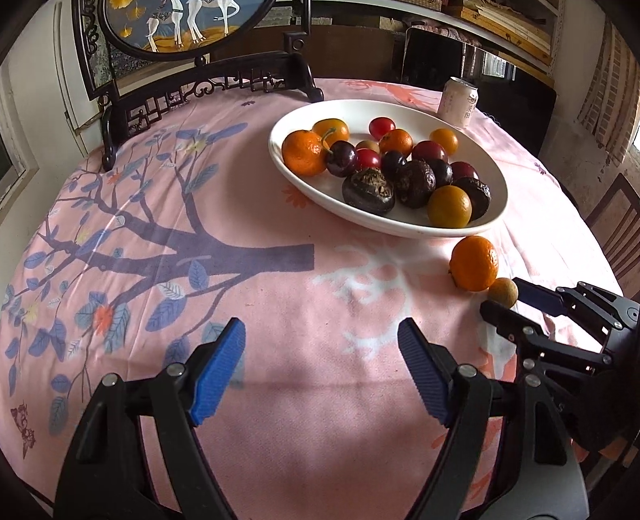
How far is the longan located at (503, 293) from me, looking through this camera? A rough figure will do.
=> It's roughly 15 cm from the lens.
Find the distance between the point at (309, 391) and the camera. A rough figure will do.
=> About 13 cm.
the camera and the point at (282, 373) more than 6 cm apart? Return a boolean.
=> true
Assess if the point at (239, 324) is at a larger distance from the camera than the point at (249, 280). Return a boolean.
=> false
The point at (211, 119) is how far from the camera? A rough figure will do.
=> About 33 cm.
